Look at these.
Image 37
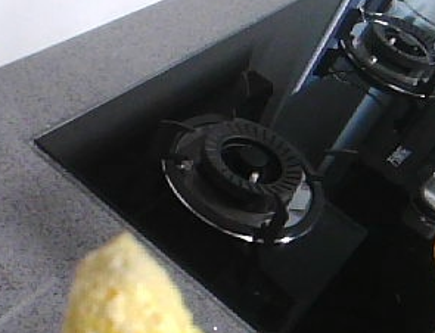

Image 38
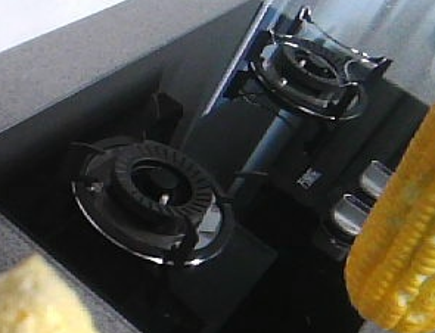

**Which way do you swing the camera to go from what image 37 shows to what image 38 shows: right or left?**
Right.

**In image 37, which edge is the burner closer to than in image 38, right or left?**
Right.

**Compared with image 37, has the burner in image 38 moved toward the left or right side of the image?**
Left.

